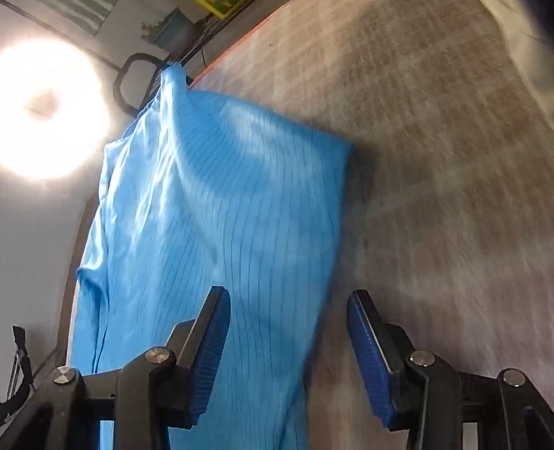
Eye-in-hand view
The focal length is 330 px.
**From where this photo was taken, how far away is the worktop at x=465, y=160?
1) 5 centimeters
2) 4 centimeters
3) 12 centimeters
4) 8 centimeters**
3

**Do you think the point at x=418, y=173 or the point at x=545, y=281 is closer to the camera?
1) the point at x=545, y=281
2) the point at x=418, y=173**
1

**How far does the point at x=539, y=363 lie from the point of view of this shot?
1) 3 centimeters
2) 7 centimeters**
2

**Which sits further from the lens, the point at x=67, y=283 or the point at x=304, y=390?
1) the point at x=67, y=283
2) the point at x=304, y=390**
1

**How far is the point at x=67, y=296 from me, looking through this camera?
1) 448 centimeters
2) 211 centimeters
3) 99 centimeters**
2

